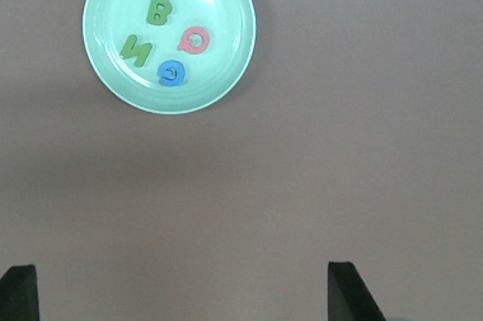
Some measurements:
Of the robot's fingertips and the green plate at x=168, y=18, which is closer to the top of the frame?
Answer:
The green plate at x=168, y=18 is nearer the top of the frame than the robot's fingertips.
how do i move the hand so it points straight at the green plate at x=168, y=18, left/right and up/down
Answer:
Roughly 0.040 m to the left and 0.099 m up.
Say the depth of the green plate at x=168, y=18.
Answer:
Approximately 0.581 m.
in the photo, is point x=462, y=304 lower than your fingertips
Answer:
Yes.
